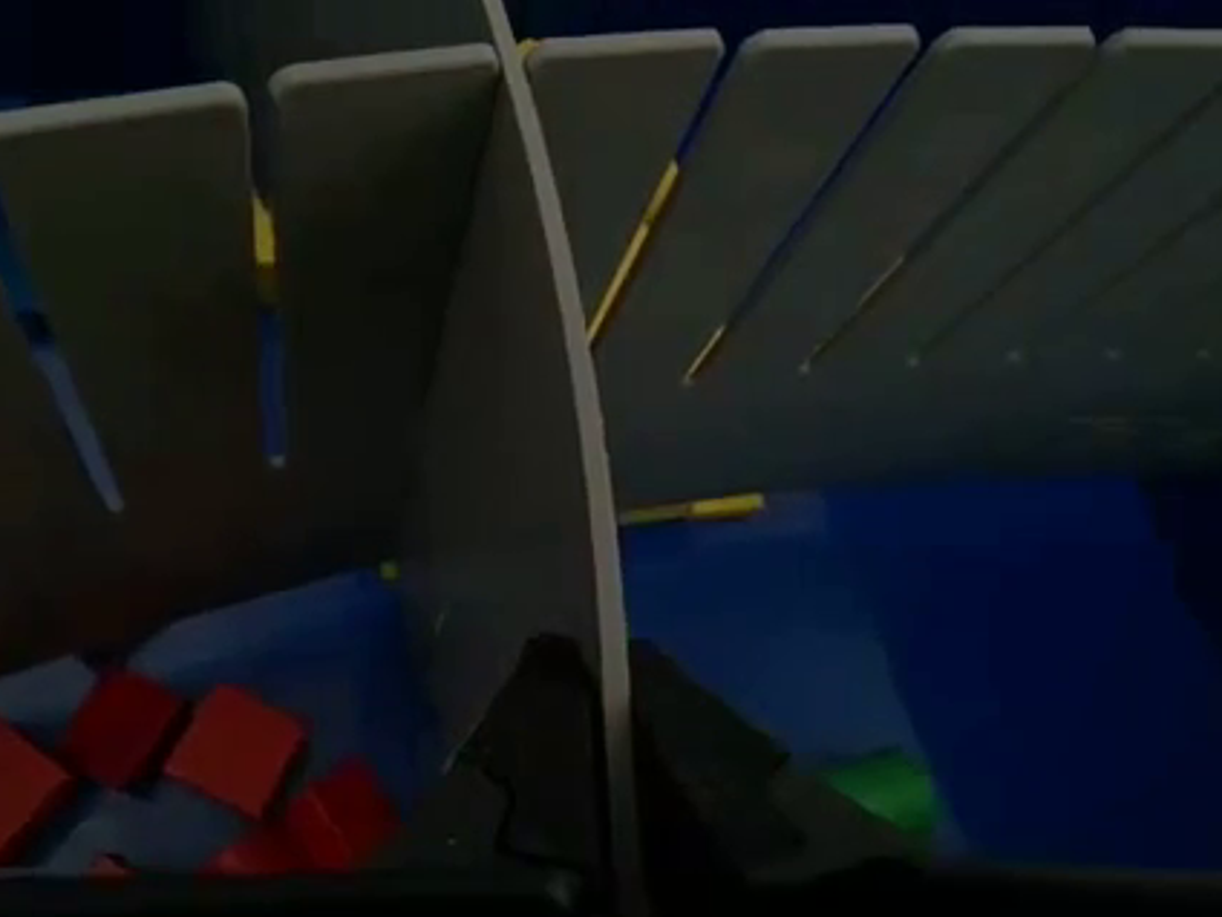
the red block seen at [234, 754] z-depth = 26 centimeters.
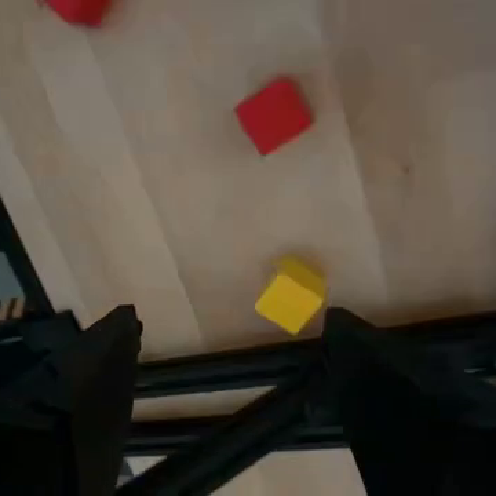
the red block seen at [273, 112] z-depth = 22 centimeters.
